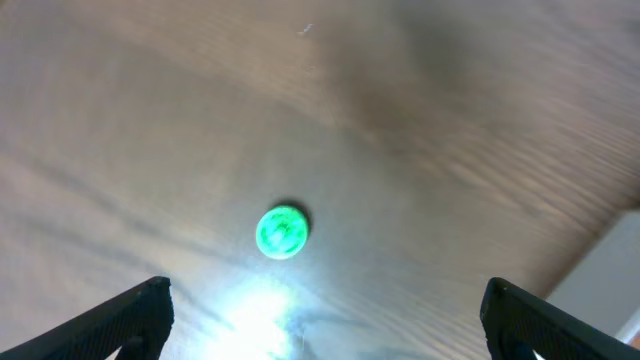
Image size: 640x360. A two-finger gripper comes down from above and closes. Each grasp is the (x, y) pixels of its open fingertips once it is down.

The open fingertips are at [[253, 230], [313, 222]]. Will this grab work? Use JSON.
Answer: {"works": true}

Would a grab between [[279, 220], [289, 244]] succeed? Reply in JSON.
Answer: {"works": false, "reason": "too_narrow"}

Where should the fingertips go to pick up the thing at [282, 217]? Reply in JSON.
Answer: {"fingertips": [[271, 201], [297, 263]]}

